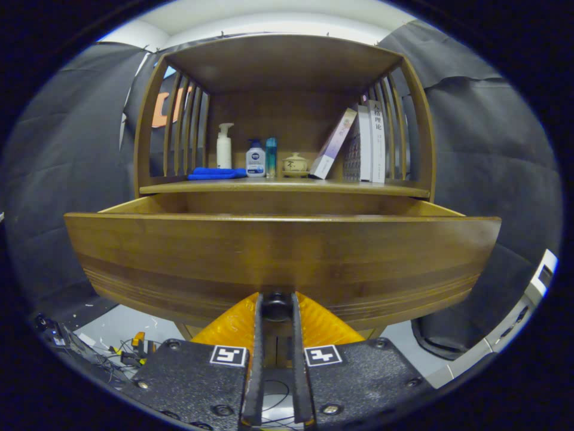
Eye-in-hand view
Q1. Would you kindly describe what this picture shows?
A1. A gripper with black and orange fingers is at the dark round knob of an open wooden drawer, beneath a shelf holding bottles, a blue cloth, a small lidded pot and some books.

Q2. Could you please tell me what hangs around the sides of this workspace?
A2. Dark black sheeting hangs on both sides of the workspace.

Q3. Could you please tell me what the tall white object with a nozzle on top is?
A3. It is a white pump bottle.

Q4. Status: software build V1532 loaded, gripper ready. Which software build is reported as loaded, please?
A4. Build V1532.

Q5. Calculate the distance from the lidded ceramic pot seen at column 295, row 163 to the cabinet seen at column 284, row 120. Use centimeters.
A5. 19.5 cm

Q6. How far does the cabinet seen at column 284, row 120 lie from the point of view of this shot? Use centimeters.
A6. 56.1 cm

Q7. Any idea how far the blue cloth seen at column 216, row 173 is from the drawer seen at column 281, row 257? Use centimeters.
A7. 41.6 cm

